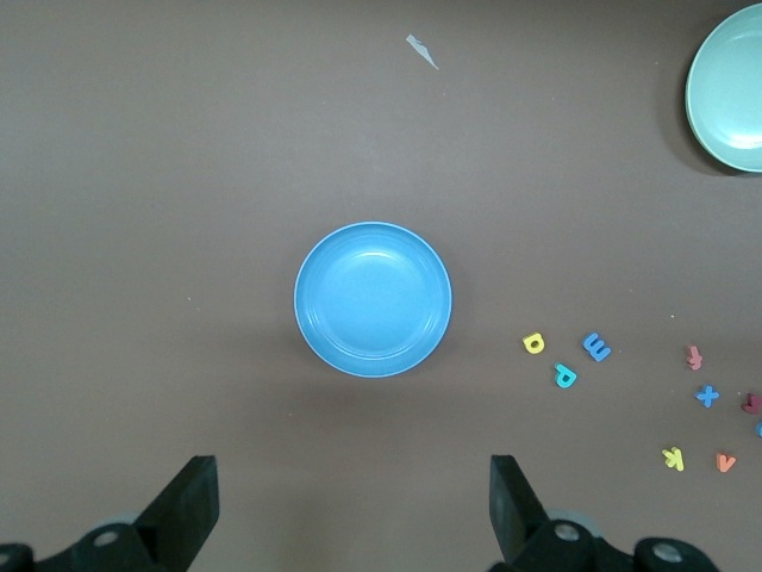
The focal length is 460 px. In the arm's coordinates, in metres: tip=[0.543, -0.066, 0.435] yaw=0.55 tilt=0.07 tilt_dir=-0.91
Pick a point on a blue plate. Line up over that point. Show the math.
Blue plate: at (373, 299)
Spot straight below the gripper: (374, 286)
Gap right in the image ~ -0.002 m
Gap up in the image ~ -0.017 m
Image right, in the arm's axes = (cos(yaw), sin(yaw)) = (cos(0.55), sin(0.55)) = (0.853, 0.523)
Image up, in the arm's axes = (-sin(yaw), cos(yaw)) = (-0.523, 0.853)
Move = gap right * image right + gap up * image up = -0.002 * (0.853, 0.523) + (-0.017) * (-0.523, 0.853) = (0.007, -0.016) m
New position = tip + move = (0.543, -0.066) + (0.007, -0.016) = (0.550, -0.082) m
Length of the move = sqrt(0.007**2 + (-0.016)**2) = 0.017 m
Lined up to begin with (within 0.02 m)? 0.017 < 0.02, so yes
